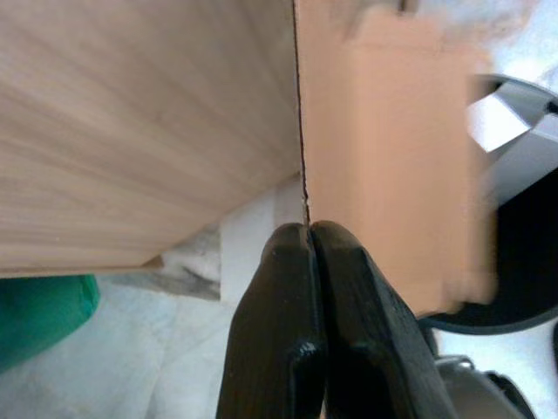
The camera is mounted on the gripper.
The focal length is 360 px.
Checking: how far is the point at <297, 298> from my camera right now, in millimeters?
62 mm
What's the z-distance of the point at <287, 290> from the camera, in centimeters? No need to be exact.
6 cm
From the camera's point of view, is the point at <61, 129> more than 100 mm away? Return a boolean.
true
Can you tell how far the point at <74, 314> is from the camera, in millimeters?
802 mm
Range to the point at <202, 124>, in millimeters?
378 mm
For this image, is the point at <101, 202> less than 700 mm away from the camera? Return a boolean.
true
